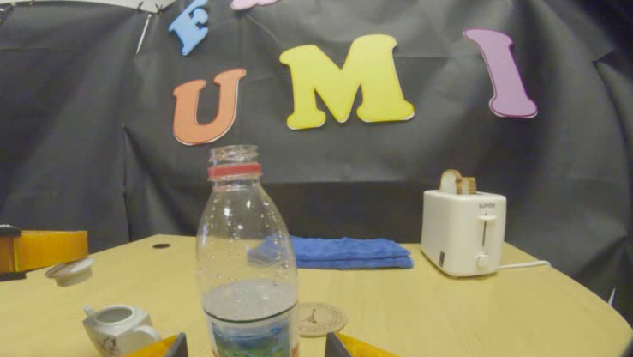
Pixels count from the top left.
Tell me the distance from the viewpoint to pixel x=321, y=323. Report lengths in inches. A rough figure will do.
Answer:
approx. 11 inches
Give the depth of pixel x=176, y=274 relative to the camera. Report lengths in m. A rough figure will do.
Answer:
approx. 0.47 meters
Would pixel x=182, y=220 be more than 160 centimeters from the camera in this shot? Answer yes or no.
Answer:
no
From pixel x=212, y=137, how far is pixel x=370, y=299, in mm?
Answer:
approx. 763 millimeters
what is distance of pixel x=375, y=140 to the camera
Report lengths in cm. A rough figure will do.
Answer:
approx. 69 centimeters
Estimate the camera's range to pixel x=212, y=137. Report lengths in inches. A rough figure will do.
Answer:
approx. 35 inches
